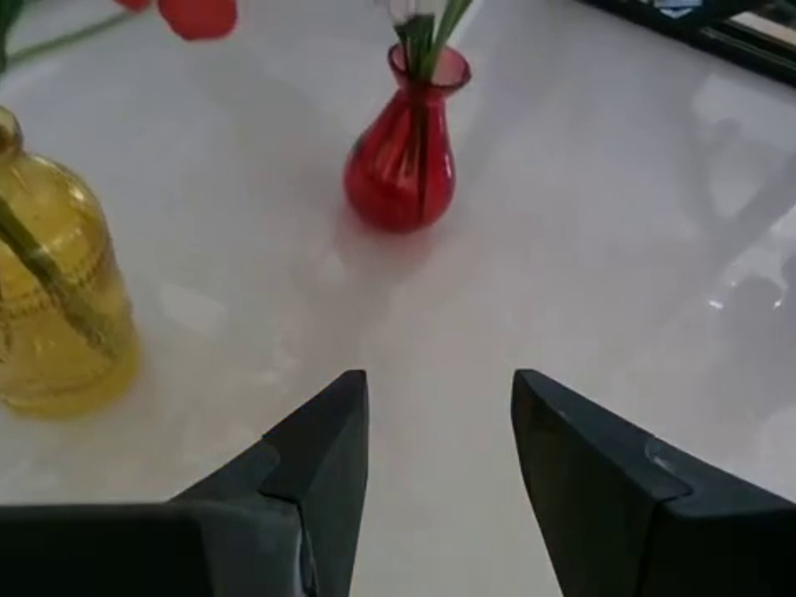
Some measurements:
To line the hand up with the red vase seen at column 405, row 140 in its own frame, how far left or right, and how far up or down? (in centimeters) It's 0.3 centimeters left and 3.9 centimeters up.
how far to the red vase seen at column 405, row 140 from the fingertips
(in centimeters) It's 21.9 centimeters.
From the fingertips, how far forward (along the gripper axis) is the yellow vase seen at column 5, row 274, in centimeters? That'd be 6.8 centimeters.
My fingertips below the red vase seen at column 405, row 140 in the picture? Yes.
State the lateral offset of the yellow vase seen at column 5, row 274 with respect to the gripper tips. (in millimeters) Approximately 135 millimeters left.
